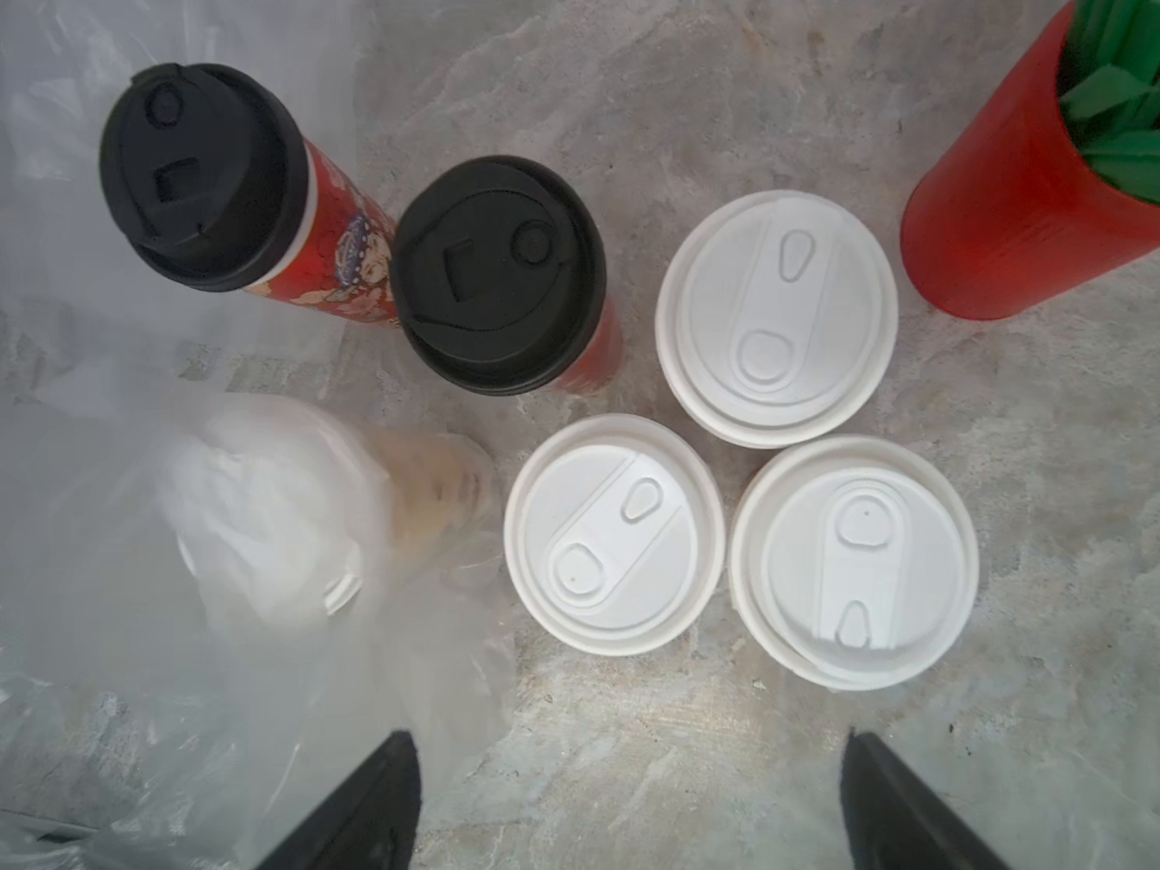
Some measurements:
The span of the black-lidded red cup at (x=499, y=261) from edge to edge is eight centimetres.
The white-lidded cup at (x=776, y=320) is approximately nine centimetres in width.
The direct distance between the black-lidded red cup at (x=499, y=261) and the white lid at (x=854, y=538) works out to sixteen centimetres.
